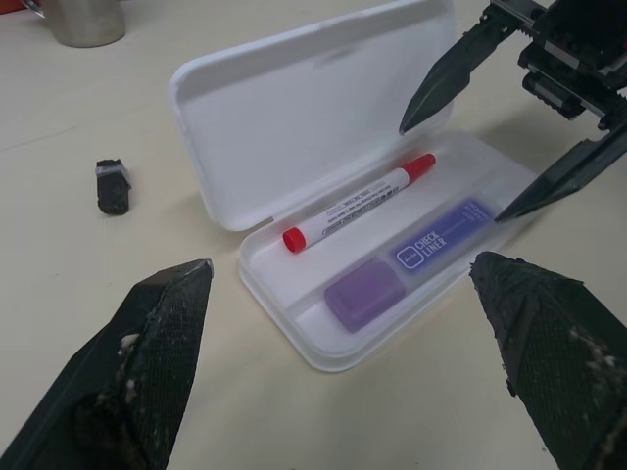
Comparing the spot at (369, 76) with the spot at (584, 338), the object at greater depth is the spot at (369, 76).
Relative to the camera, the spot at (333, 34) sits at a depth of 0.194 meters.
From the lens, the spot at (323, 353) is about 0.182 meters away.
Relative to the camera, the spot at (275, 54) sits at a depth of 0.181 meters.
The 3D distance between the spot at (584, 338) and the spot at (369, 76) comes to 0.195 meters.
The distance from the camera to the spot at (180, 352) comes out to 0.078 meters.
The Euclidean distance from the spot at (275, 54) to the spot at (323, 353) measures 0.144 meters.
The spot at (180, 352) and the spot at (307, 294) are 0.128 meters apart.
